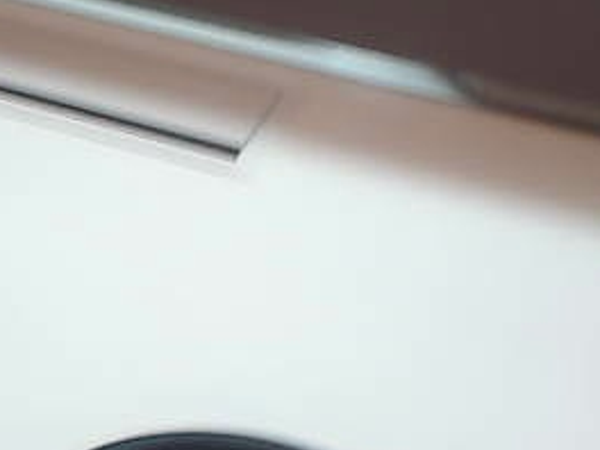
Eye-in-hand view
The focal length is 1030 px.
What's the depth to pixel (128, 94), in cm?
Roughly 55.6 cm.
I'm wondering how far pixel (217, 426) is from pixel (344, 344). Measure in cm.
About 7.1 cm apart.
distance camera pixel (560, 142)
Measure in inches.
Maybe 23.6 in.
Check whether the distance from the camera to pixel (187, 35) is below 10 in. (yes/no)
no
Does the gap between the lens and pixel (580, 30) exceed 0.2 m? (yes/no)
yes
